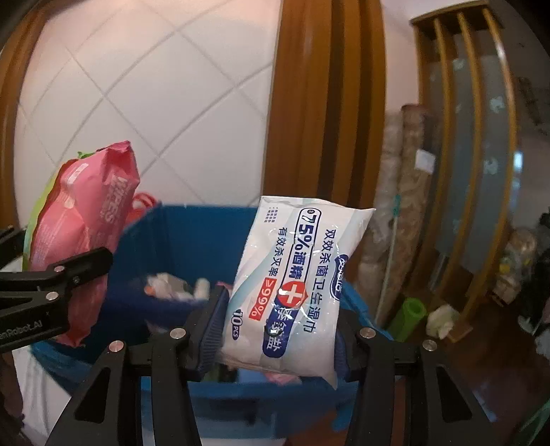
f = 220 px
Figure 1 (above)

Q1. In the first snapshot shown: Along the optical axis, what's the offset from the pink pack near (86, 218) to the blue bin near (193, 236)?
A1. 21.4 inches farther.

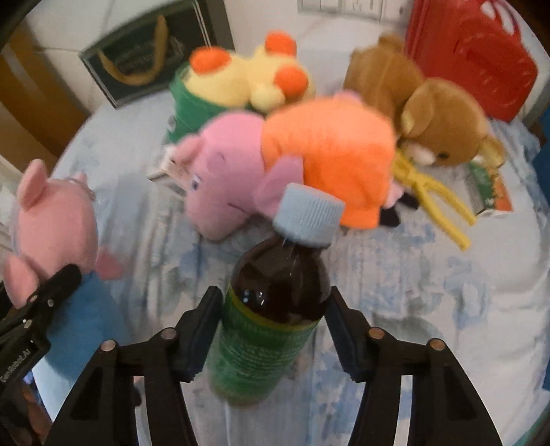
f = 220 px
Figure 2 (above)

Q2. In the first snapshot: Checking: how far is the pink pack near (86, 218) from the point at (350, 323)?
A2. It comes to 5.8 inches.

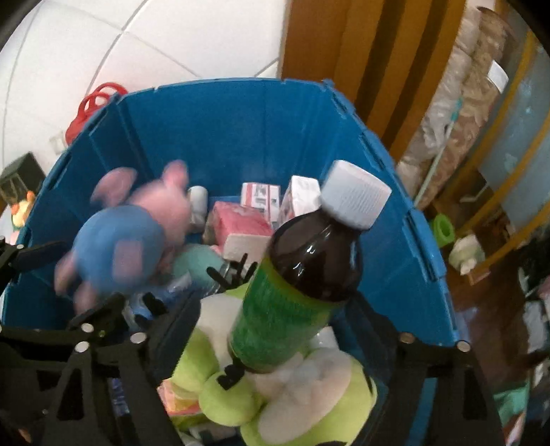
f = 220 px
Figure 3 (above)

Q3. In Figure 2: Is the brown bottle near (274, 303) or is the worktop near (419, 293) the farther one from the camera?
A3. The worktop is the more distant one.

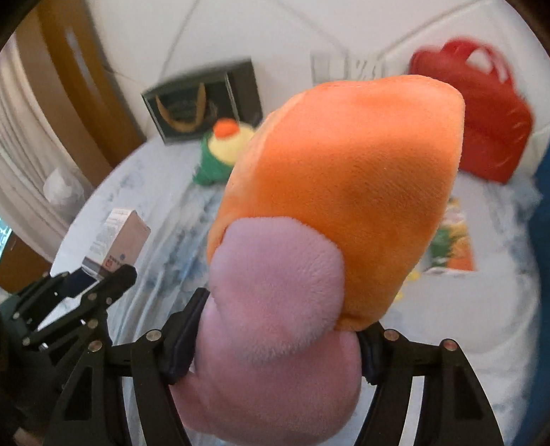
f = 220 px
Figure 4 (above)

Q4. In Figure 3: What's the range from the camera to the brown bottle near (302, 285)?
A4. About 3.4 inches.

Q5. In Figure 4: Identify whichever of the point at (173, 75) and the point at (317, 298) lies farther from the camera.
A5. I think the point at (173, 75).

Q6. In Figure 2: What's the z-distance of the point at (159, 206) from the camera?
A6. It's roughly 9.2 inches from the lens.

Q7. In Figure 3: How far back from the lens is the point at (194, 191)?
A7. Its depth is about 18.2 inches.

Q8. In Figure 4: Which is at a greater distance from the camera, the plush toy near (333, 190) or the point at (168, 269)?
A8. My answer is the point at (168, 269).

